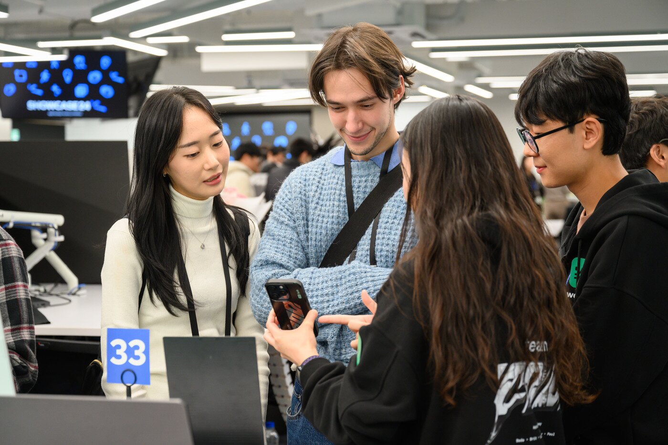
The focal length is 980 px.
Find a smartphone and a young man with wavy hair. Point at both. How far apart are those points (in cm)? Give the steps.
Smartphone: pixel (288, 303), depth ≈ 202.5 cm
Young man with wavy hair: pixel (337, 193), depth ≈ 227.4 cm
Difference in the image plane ≈ 25.5 cm
Depth difference = 227.4 - 202.5 = 24.9 cm
Straight-line distance = √(difference in the image plane² + depth difference²) = √(25.5² + 24.9²) = 35.6 cm
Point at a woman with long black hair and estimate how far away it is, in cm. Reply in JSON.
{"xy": [454, 309], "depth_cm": 175.8}
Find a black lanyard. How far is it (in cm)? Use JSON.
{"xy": [190, 291], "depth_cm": 234.4}
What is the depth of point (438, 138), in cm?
182.3
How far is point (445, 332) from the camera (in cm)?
175.8
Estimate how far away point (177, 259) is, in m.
2.367
